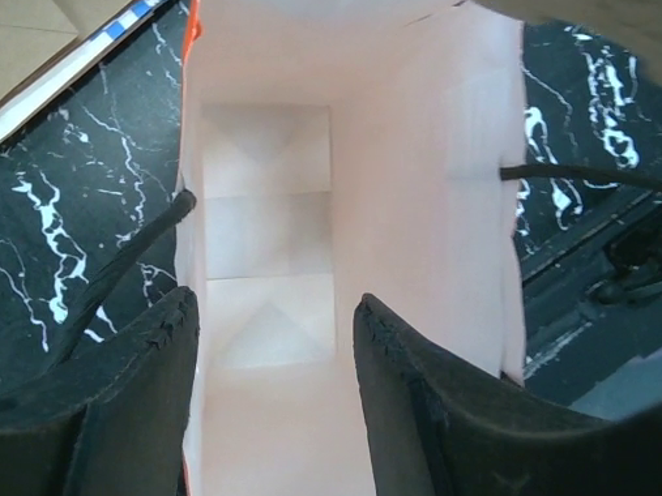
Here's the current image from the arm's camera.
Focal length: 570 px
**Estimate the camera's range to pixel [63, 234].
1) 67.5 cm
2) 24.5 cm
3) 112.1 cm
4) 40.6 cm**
4)

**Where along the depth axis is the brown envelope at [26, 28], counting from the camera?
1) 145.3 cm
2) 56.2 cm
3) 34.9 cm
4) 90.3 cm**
3)

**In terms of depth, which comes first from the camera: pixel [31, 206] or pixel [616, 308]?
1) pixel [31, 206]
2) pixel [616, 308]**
1)

